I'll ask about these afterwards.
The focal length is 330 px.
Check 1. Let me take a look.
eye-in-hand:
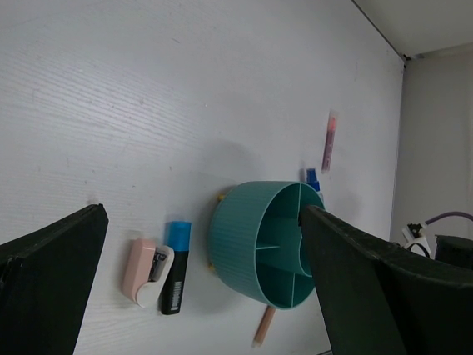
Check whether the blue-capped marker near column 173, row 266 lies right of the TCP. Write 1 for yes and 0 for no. 0
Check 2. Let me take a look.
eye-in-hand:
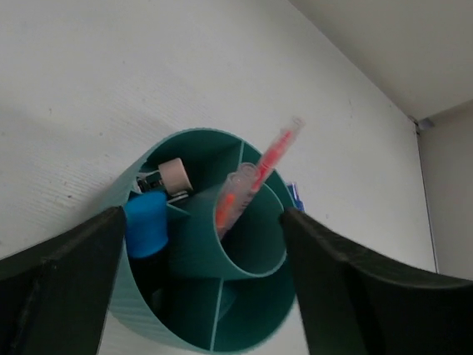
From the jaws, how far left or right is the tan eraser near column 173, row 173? left 2.1 centimeters
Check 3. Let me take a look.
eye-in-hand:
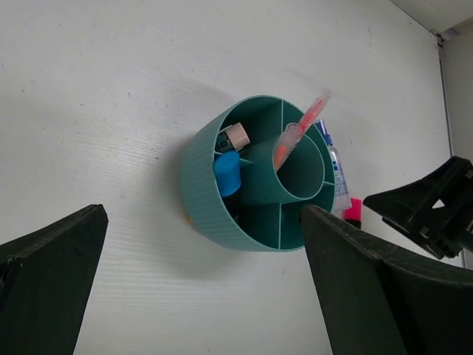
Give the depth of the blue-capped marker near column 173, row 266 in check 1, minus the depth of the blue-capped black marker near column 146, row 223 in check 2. 18.8 centimeters
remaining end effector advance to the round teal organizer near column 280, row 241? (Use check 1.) roughly 9.0 centimeters
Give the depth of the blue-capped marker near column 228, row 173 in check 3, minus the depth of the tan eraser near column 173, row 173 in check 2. 5.7 centimeters
